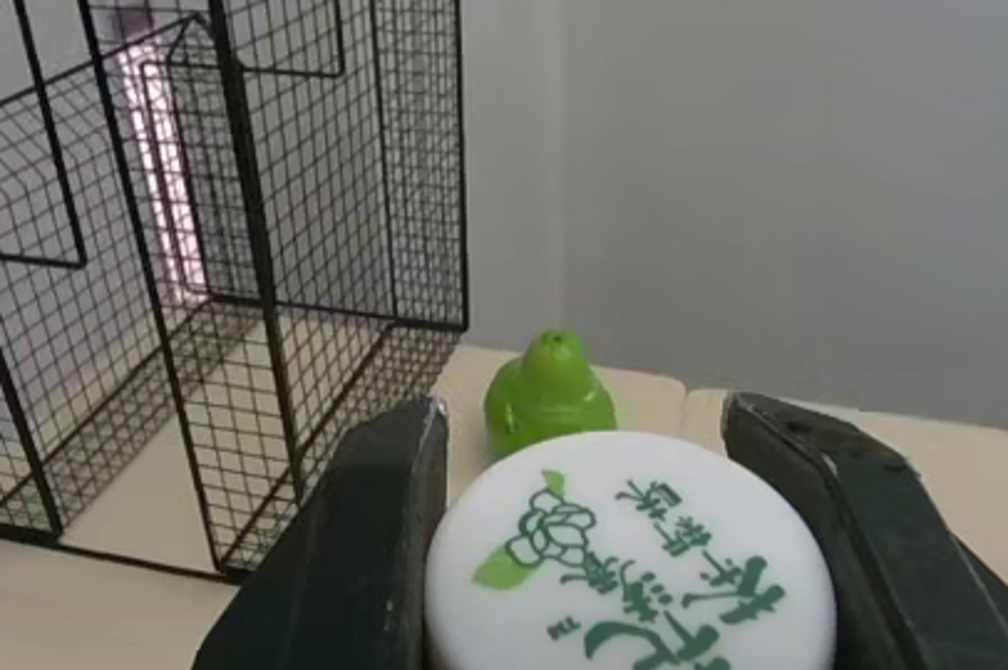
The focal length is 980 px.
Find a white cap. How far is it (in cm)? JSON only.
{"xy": [631, 594], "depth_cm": 7.0}
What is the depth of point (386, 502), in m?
0.074
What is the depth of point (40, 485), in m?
0.485
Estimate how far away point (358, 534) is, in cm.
7.0
